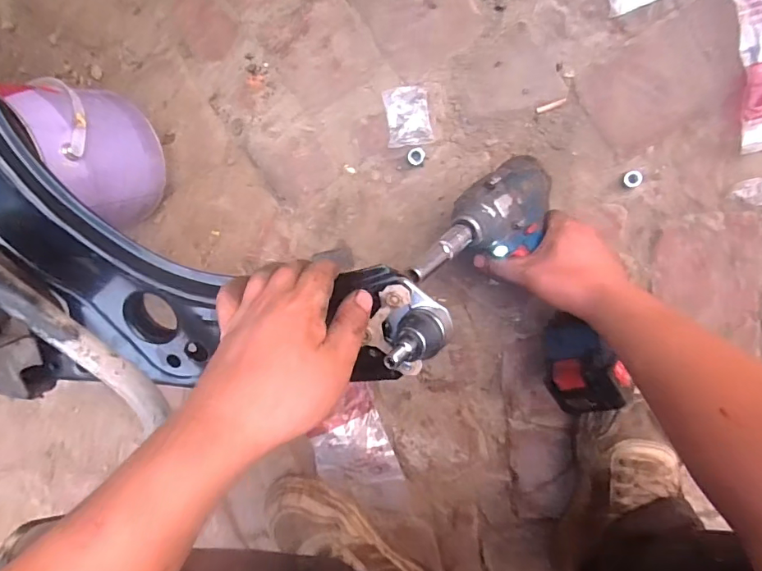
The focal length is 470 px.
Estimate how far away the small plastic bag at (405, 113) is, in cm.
53.1
